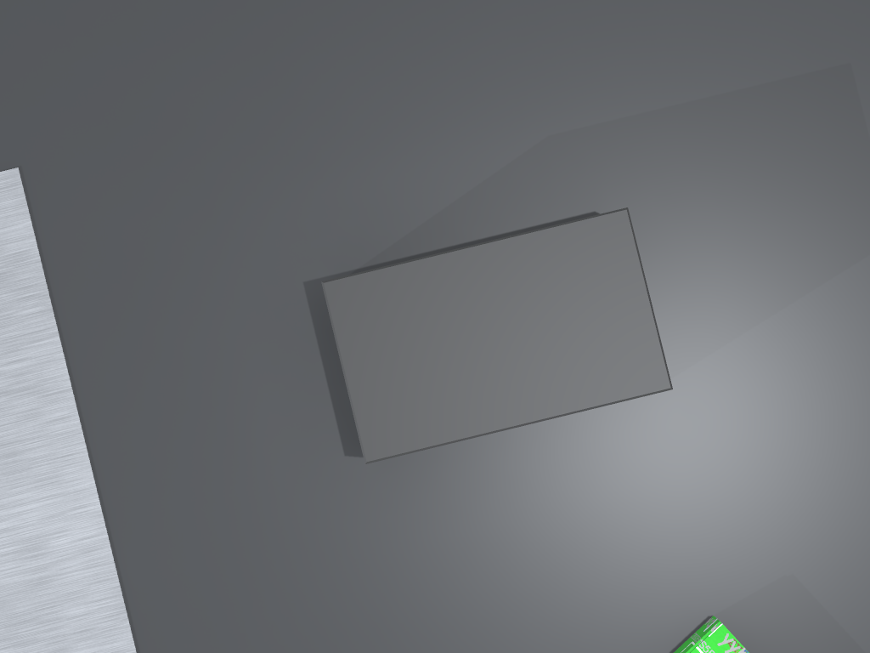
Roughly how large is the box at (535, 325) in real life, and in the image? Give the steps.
Actual size ≈ 11.8 cm
Opposite edges: (343, 372), (650, 298)
Size in pixels = √((650 - 343)² + (372 - 298)²) = 316 px
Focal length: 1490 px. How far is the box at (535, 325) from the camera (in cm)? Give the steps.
Distance from the camera = focal length × actual size / size in pixels = 1490 × 11.8 / 316 = 55.6 cm
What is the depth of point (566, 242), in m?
0.561
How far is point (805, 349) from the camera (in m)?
0.604
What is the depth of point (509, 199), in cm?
60.6
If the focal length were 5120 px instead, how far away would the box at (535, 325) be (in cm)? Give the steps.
Distance from the camera = focal length × actual size / size in pixels = 5120 × 11.8 / 316 = 191.2 cm
